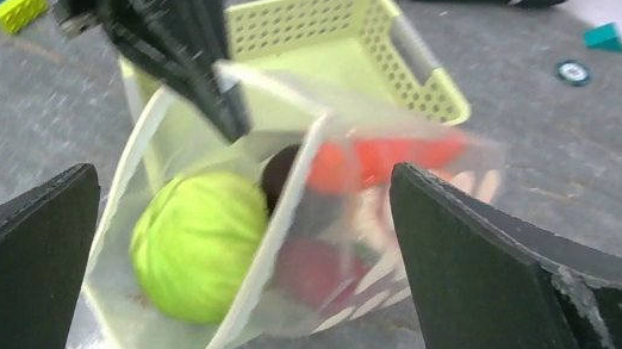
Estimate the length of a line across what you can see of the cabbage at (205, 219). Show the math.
True size ≈ 9.2 cm
Endpoints: (161, 309), (230, 171)
Apparent size = √((230 - 161)² + (309 - 171)²) = 154 px
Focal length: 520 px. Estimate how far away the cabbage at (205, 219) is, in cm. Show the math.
Depth = focal length × true size / apparent size = 520 × 9.2 / 154 = 31.1 cm
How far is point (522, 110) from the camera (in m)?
0.575
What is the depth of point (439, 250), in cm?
11.2
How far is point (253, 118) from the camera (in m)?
0.246
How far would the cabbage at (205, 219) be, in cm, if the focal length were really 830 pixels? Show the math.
Depth = focal length × true size / apparent size = 830 × 9.2 / 154 = 49.6 cm
